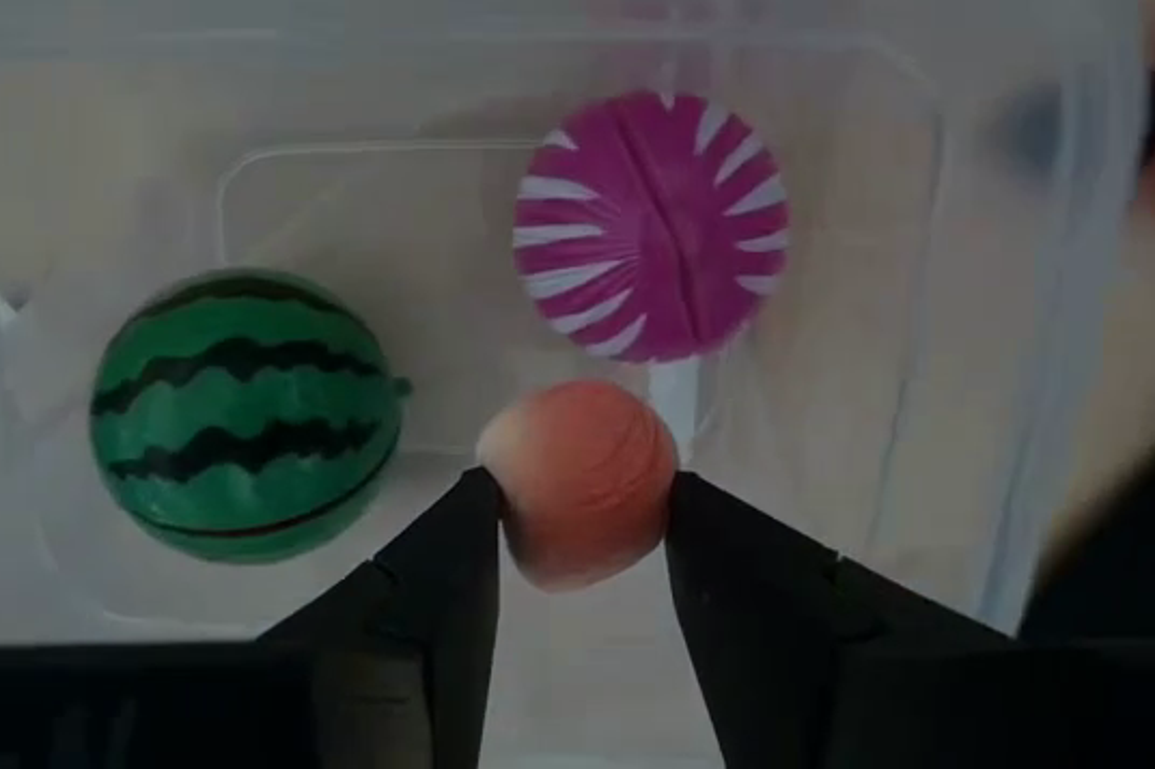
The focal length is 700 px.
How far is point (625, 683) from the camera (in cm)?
20.0
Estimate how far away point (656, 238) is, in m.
0.12
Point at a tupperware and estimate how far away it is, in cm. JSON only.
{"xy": [1035, 317], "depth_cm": 17.1}
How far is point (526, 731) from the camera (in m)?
0.20
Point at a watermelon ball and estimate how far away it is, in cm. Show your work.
Location: (248, 414)
Endpoints: (108, 346), (374, 484)
Size in the image = √((374 − 108)² + (484 − 346)²) = 300 px
True size ≈ 5.2 cm
Depth = focal length × true size ÷ size in the image = 700 × 5.2 ÷ 300 = 12.1 cm
